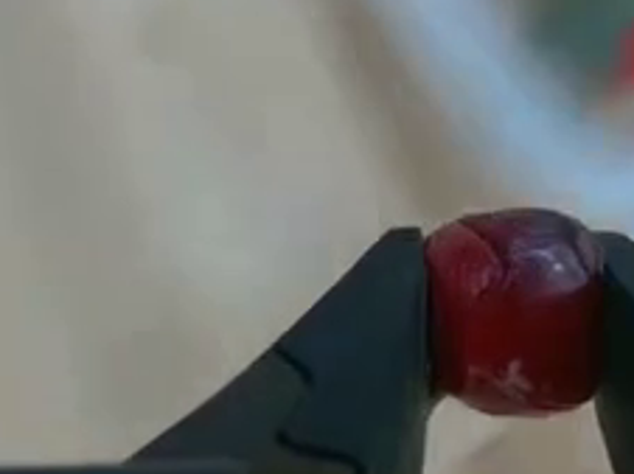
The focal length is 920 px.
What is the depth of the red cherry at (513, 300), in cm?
9.6
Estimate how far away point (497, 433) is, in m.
0.189
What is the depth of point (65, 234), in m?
0.192
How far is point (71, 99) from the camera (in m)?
0.195
